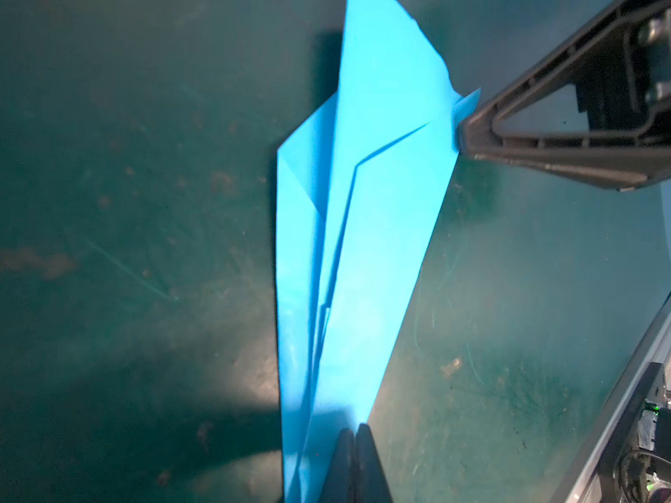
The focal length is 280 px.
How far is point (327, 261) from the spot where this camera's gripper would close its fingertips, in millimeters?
51

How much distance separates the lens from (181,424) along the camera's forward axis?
0.075 metres

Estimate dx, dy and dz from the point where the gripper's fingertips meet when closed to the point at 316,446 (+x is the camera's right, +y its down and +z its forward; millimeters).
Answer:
(-12, 4, -3)

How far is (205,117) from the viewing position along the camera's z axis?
82 mm

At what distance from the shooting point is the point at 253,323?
0.277 ft

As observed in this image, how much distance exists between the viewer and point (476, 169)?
141mm

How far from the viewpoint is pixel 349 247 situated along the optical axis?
0.097m

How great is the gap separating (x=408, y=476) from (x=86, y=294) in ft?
0.404

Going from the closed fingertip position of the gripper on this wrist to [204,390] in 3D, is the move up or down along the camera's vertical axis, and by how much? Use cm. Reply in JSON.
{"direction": "up", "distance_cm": 1.9}

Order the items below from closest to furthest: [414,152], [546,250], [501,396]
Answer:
1. [414,152]
2. [501,396]
3. [546,250]

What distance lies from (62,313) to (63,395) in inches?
0.65

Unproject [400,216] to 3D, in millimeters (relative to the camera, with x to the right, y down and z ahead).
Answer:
(26, -13, 110)

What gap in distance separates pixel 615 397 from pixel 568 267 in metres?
0.146

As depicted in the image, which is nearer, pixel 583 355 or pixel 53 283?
pixel 53 283

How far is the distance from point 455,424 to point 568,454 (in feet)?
0.445

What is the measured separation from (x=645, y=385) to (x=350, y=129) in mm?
396

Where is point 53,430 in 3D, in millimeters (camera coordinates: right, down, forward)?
(-60, 36, 64)

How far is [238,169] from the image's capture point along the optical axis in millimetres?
85

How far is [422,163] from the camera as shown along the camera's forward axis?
0.388 ft

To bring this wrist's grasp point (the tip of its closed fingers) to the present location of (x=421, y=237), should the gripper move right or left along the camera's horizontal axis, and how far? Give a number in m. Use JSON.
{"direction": "right", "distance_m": 0.031}

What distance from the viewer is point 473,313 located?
0.445 feet

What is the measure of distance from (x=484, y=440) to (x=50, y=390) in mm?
167

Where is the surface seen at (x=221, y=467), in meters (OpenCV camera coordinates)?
(-0.031, 0.056, 0.078)

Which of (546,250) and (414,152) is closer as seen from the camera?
(414,152)

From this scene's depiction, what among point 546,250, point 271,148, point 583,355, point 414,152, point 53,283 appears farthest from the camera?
point 583,355

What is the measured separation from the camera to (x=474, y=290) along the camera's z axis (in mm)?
136

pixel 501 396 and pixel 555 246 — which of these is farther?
pixel 555 246
